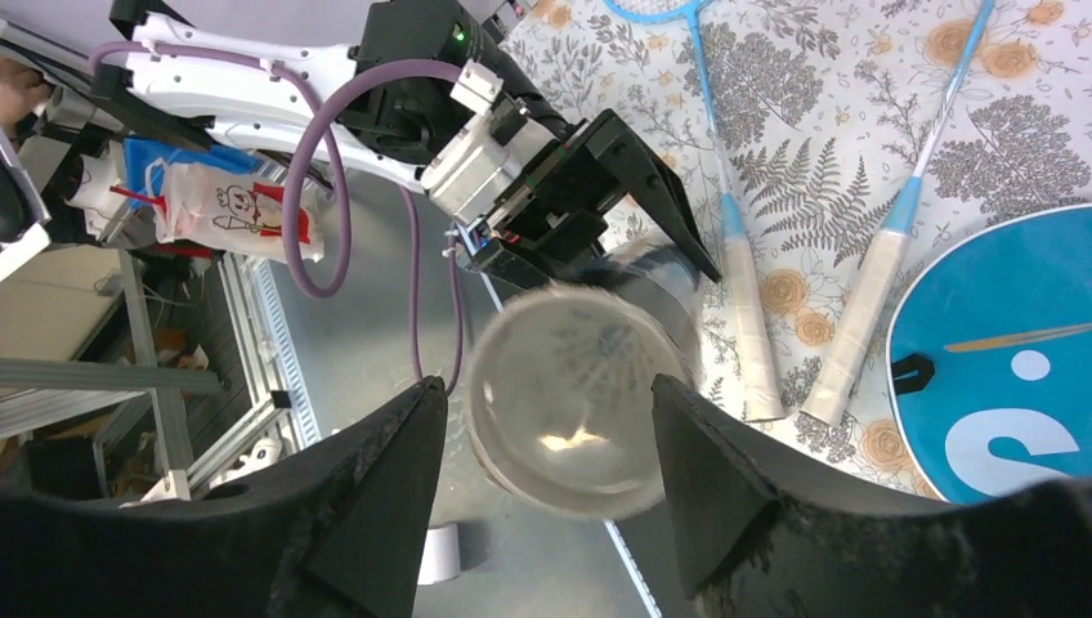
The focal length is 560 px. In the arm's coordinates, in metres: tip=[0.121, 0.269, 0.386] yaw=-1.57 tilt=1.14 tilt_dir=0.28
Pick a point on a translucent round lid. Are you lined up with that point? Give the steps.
Translucent round lid: pixel (574, 350)
Where the gripper would land if it went straight down: (554, 384)
Error right in the image ≈ 0.006 m
Error up in the image ≈ 0.009 m
Image right, in the arm's axes = (cos(yaw), sin(yaw)) = (cos(-1.57), sin(-1.57)) = (0.001, -1.000)
Image up, in the arm's axes = (-sin(yaw), cos(yaw)) = (1.000, 0.001)
Move = error right × image right + error up × image up = 0.006 × (0.001, -1.000) + 0.009 × (1.000, 0.001) = (0.009, -0.006) m
Goal = tip + move = (0.121, 0.269) + (0.009, -0.006) = (0.130, 0.263) m
Length of the move = √(0.009² + (-0.006)²) = 0.011 m
Lined up (within 0.02 m)? 0.011 < 0.02, so yes
